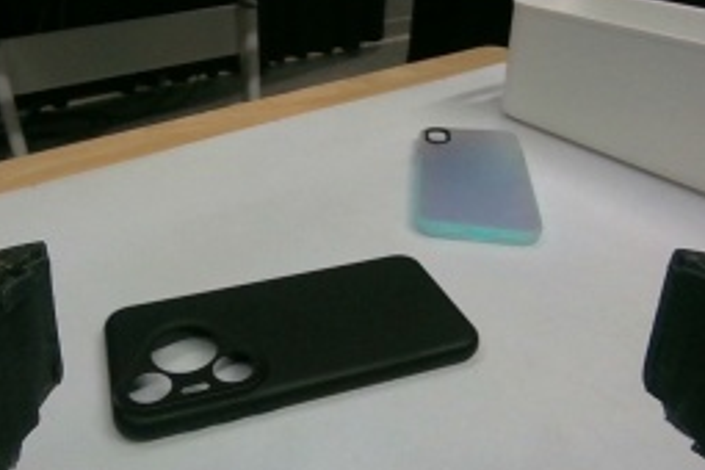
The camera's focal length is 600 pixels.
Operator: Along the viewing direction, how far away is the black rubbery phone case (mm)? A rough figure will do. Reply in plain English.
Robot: The distance between the lens and the black rubbery phone case is 275 mm.
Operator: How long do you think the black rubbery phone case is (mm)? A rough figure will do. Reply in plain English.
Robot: The estimate for the length of the black rubbery phone case is 160 mm.
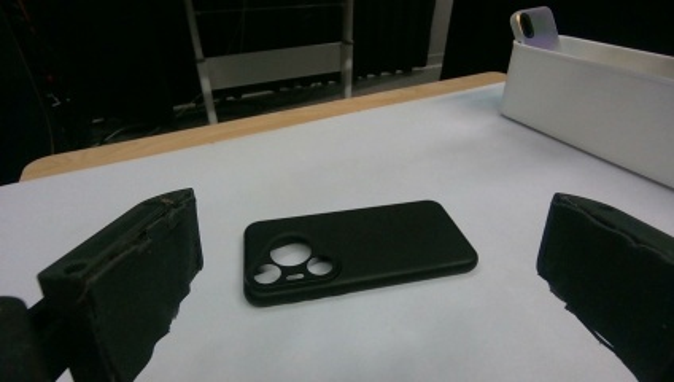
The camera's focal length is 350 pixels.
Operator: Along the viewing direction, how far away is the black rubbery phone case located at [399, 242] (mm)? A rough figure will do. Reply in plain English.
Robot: The distance between the lens and the black rubbery phone case located at [399, 242] is 254 mm.
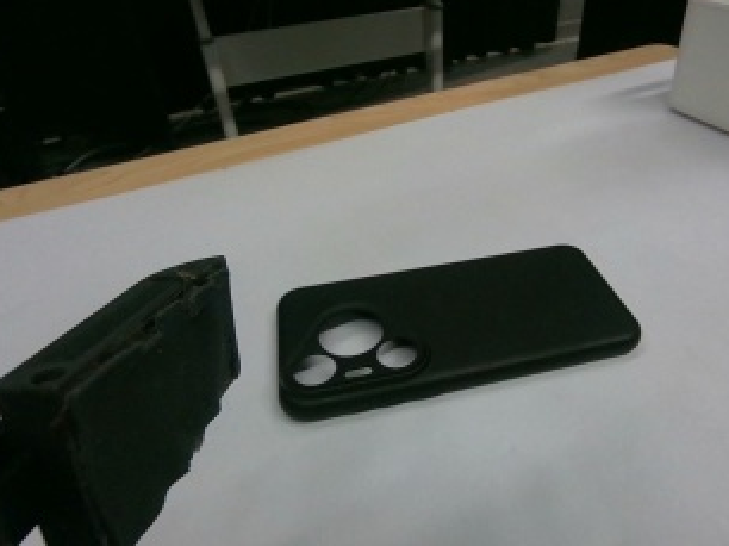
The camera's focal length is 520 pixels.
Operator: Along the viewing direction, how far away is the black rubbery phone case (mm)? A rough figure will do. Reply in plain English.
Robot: The distance between the lens and the black rubbery phone case is 246 mm.
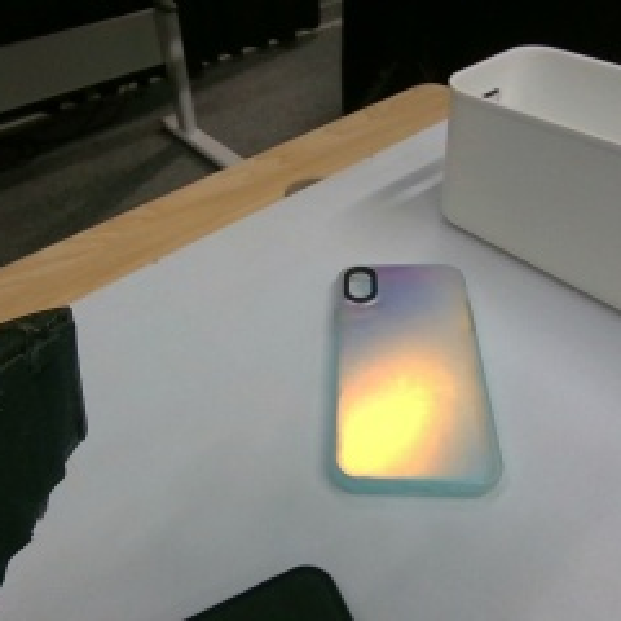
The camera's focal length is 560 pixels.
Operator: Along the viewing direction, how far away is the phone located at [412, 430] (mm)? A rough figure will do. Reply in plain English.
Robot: The distance between the lens and the phone located at [412, 430] is 259 mm.
